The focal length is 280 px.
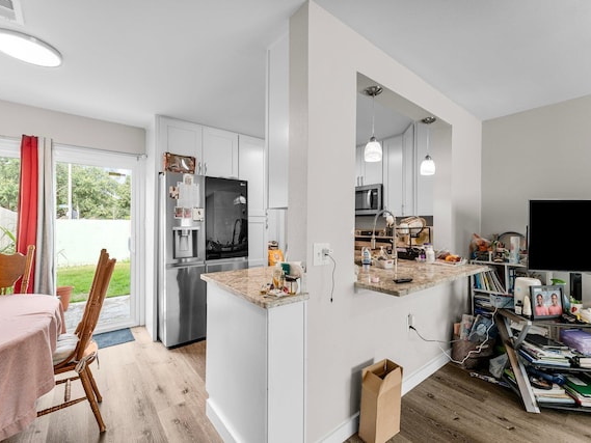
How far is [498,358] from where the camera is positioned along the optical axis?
234 centimetres

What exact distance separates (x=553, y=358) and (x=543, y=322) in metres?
0.28

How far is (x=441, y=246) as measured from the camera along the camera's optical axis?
2664 millimetres

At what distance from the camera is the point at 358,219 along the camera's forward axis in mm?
4492

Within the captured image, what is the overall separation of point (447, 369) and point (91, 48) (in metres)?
3.74

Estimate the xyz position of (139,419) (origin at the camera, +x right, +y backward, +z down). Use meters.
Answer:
(-1.04, -1.92, 1.34)

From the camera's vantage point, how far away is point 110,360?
8.98ft

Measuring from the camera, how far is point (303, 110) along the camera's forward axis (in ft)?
4.85

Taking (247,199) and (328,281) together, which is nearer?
(328,281)

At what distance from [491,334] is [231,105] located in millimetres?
3317

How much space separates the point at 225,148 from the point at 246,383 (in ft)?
9.16

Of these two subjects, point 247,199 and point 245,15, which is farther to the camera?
point 247,199

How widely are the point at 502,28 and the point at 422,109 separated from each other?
27.2 inches

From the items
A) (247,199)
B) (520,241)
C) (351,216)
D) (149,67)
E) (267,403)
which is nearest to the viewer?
(267,403)

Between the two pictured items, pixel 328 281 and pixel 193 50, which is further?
pixel 193 50

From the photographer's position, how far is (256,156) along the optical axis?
150 inches

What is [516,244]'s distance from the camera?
8.24 ft

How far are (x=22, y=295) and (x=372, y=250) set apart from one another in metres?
2.79

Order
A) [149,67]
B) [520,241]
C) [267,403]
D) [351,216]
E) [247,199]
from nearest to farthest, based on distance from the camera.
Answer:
[267,403] → [351,216] → [149,67] → [520,241] → [247,199]

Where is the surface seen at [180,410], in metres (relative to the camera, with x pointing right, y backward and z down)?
(-0.81, -2.00, 1.34)

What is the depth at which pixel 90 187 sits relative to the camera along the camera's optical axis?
11.2ft

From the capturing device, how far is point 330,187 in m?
1.57

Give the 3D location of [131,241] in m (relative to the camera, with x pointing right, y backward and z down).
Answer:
(-2.03, -3.55, 0.24)
